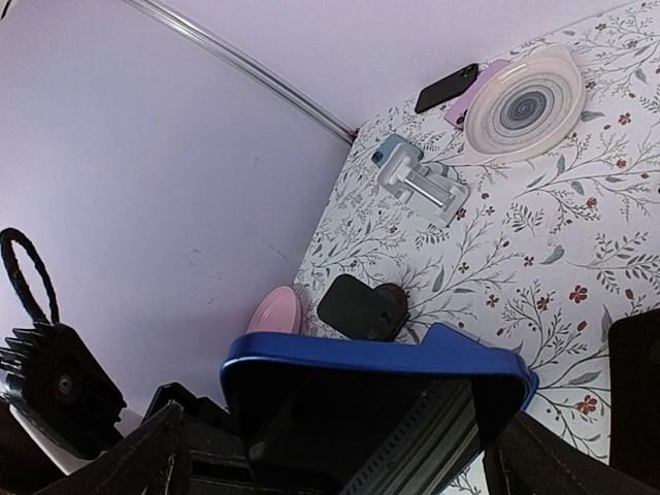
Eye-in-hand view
Query: Tell me the distance between the camera and the spot at pixel <142, 175>. [centimeters] Leave out the unit.
Result: 64.3
Query: Which is further into the scene, the spot at pixel <501, 80> or the spot at pixel <111, 182>?
Result: spot at pixel <111, 182>
Query: For this image, is the spot at pixel <267, 251> less than 160 centimeters away from the camera?
Result: Yep
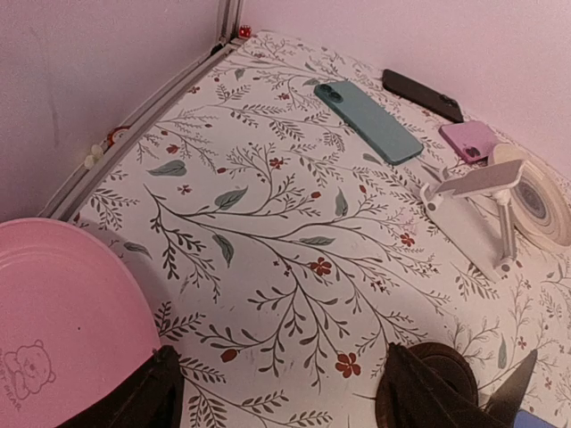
Query: Tell me the distance between the camera and the spot at pixel <247, 249>. [centimeters] Leave out the unit.
Result: 22.2
Query: Which is further into the scene, the spot at pixel <373, 86> or the spot at pixel <264, 106>?
Result: spot at pixel <373, 86>
Query: For this image, is the spot at pixel <107, 152> less than 50 centimeters away from the camera?
Result: Yep
